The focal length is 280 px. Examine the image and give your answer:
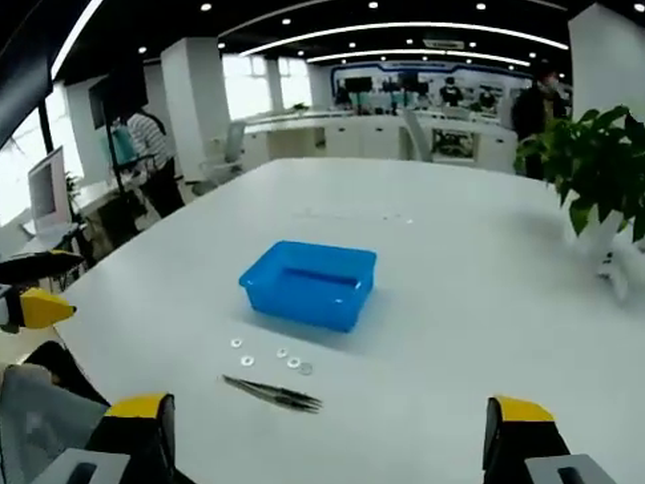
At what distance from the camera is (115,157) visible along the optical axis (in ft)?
4.59

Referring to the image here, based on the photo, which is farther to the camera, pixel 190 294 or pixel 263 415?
pixel 190 294

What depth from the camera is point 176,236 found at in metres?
0.68

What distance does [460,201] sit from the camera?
0.68 metres

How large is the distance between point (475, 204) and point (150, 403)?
764 mm

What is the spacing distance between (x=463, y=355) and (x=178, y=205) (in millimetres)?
2570

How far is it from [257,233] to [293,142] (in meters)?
3.25

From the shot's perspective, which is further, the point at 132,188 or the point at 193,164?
the point at 193,164

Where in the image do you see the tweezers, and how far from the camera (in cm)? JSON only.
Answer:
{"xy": [274, 394], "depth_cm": 27.1}

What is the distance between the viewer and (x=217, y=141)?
368.2 cm

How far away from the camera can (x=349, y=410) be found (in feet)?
0.81

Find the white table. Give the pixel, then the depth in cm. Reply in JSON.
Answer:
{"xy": [498, 323], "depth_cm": 31.4}

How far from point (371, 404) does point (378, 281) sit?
211mm

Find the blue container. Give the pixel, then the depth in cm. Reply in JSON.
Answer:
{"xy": [307, 283], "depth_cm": 43.6}

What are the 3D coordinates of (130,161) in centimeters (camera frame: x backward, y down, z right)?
(-147.8, -54.9, -124.4)

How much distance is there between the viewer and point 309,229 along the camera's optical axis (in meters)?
0.61

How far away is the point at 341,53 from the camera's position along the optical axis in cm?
524.9

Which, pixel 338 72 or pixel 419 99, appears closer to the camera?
pixel 419 99

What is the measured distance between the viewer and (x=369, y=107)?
512.9 centimetres

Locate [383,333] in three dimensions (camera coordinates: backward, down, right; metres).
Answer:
(-0.335, 0.114, 0.077)
